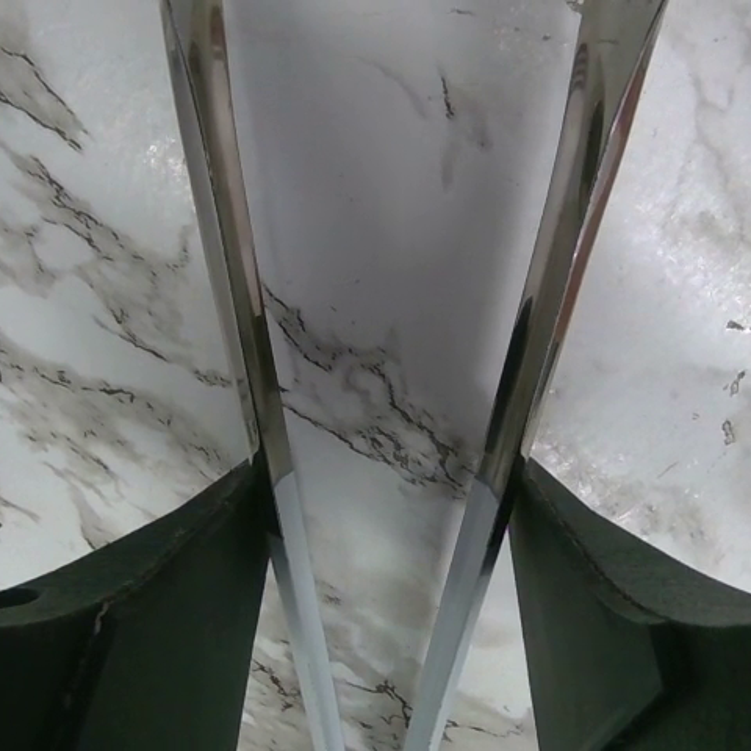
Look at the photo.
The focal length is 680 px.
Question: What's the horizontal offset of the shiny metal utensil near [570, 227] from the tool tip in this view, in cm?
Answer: right 3.5cm

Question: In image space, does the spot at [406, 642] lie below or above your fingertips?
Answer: below

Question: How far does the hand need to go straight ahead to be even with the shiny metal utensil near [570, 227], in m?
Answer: 0.022m

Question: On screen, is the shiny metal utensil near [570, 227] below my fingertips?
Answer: no

